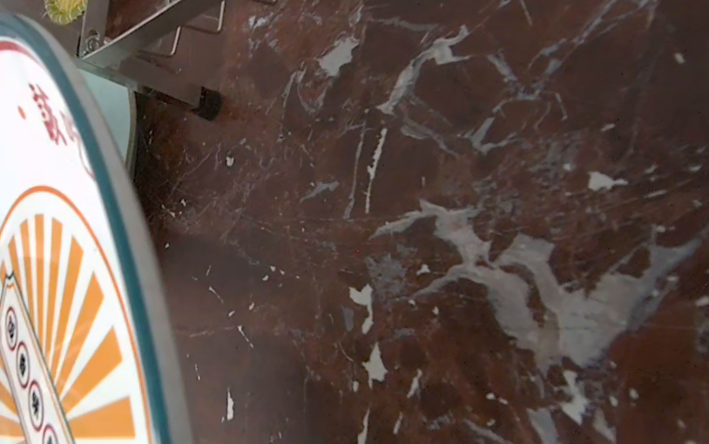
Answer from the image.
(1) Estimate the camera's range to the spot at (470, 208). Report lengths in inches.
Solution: 8.6 inches
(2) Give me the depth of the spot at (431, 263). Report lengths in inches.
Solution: 8.9 inches
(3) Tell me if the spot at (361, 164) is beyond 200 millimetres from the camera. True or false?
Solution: true
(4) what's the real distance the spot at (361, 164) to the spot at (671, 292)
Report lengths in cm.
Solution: 11.0 centimetres
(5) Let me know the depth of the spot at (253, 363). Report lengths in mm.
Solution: 271 millimetres
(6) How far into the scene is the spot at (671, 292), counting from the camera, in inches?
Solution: 7.2 inches
